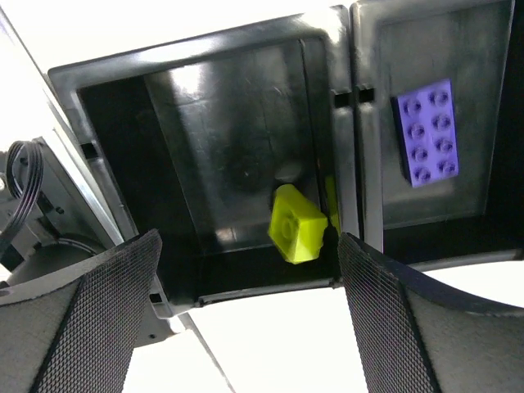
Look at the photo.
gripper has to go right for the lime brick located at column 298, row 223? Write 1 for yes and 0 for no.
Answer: 1
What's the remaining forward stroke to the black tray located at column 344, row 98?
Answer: Roughly 0.032m.
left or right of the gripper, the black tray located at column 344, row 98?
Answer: Easy: right.
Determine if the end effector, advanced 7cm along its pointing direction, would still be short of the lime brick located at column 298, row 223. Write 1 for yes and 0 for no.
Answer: 0
